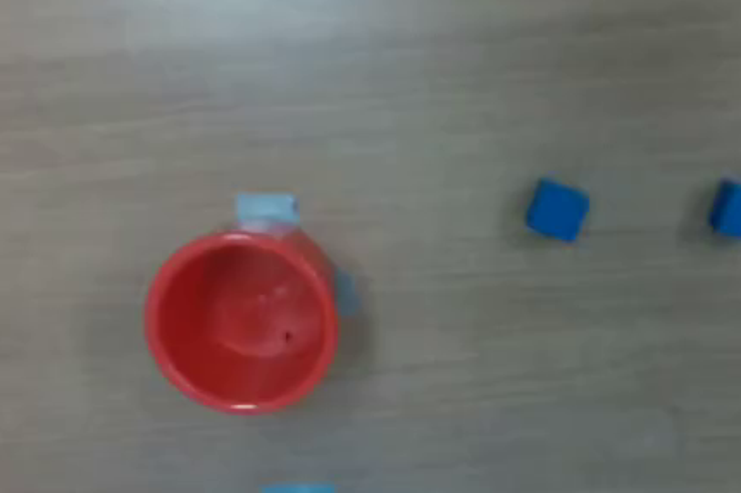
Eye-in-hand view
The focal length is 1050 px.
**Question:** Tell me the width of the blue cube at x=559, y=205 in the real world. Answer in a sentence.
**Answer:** The estimated width of the blue cube at x=559, y=205 is 2.8 cm.

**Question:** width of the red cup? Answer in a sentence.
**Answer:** The span of the red cup from edge to edge is 9.4 cm.

